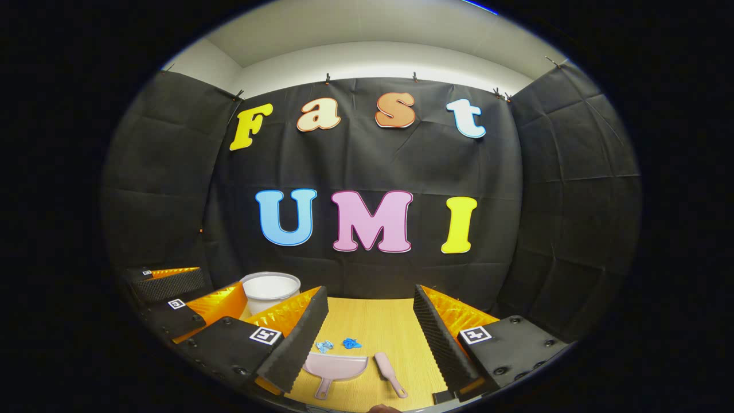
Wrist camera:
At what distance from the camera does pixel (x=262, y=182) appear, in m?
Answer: Looks like 0.671 metres.
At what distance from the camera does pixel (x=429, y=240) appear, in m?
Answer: Looks like 0.690 metres.
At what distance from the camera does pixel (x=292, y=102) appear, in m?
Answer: Looks like 0.574 metres.
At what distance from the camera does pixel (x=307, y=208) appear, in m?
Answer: Looks like 0.688 metres.
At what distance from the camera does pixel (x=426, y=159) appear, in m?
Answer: Looks like 0.622 metres.
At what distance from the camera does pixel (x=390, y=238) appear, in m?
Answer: Looks like 0.696 metres.
